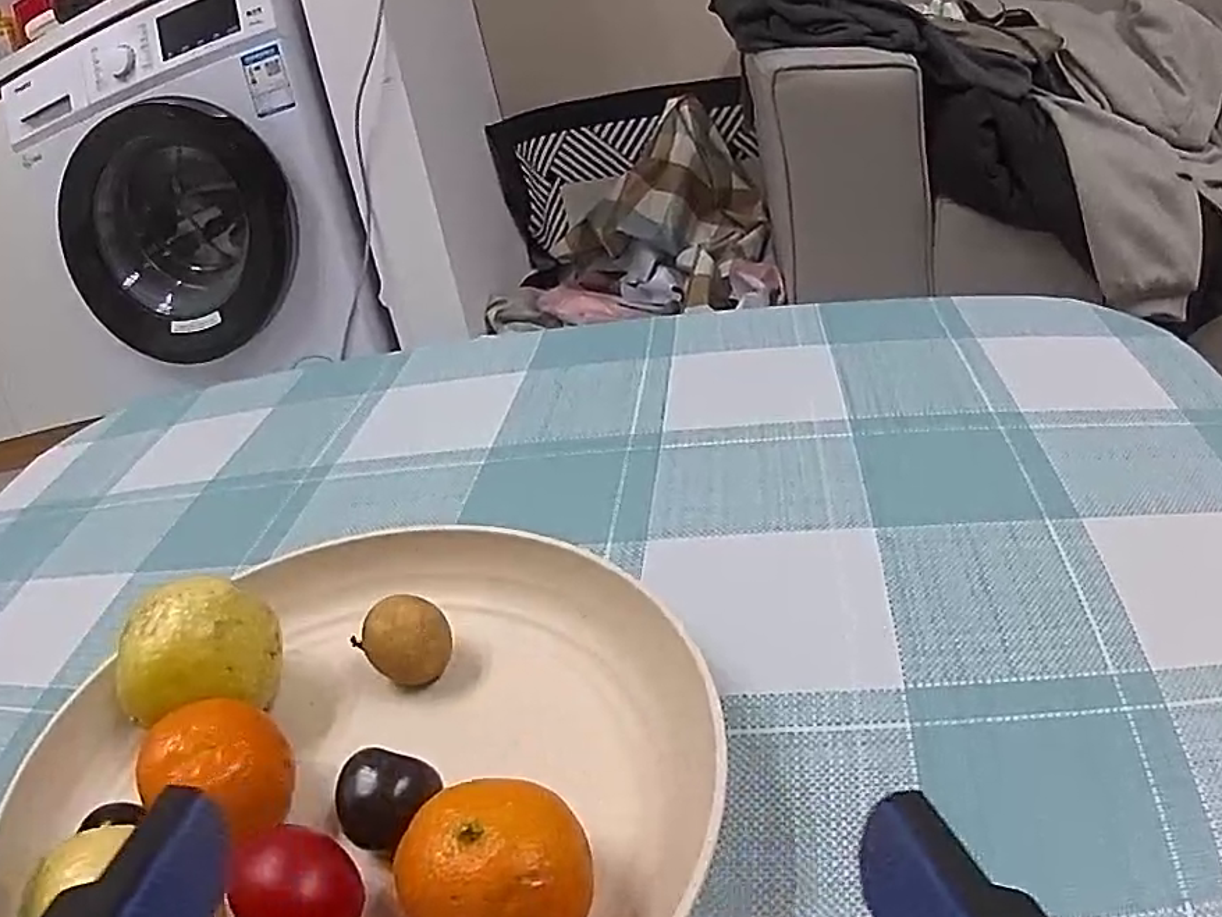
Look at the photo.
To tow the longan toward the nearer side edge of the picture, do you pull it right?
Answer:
no
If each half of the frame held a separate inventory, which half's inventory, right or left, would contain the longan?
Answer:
left
